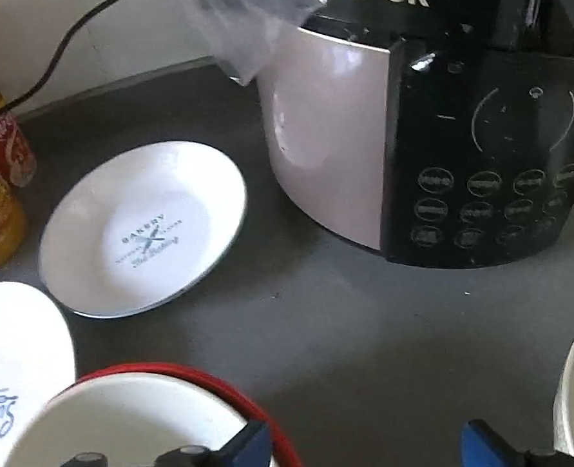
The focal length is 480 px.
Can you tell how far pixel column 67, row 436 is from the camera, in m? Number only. 0.21
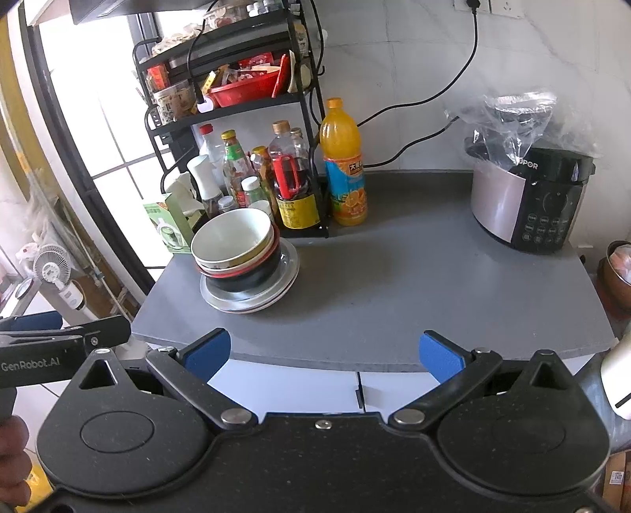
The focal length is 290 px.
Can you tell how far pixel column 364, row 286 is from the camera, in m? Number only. 0.53
